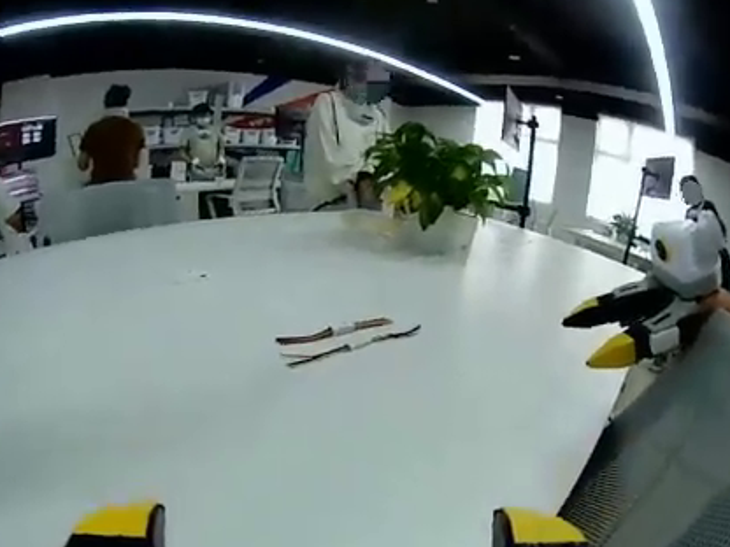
Question: Does the spot at [143, 116] lie farther from the camera than the spot at [350, 169]?
[1] Yes
[2] No
Answer: [1]

Question: Checking: how far is the spot at [206, 214] from my camera right now?
[1] 1.65 meters
[2] 6.03 meters
[3] 3.16 meters
Answer: [3]

Question: Would you say the spot at [390, 383] or the spot at [318, 125] is farther from the camera?
[1] the spot at [318, 125]
[2] the spot at [390, 383]
Answer: [1]

Question: what's the real distance the spot at [190, 186] to the spot at [318, 125]
[1] 1.82 meters
[2] 1.23 meters
Answer: [1]

Question: Tell me the distance from the viewpoint to the spot at [460, 360].
[1] 0.21 meters
[2] 0.29 meters
[3] 0.41 meters
[4] 0.15 meters
Answer: [3]

Question: Looking at this photo, what's the depth of the spot at [190, 186]?
[1] 5.75 meters
[2] 11.02 meters
[3] 3.00 meters
Answer: [3]

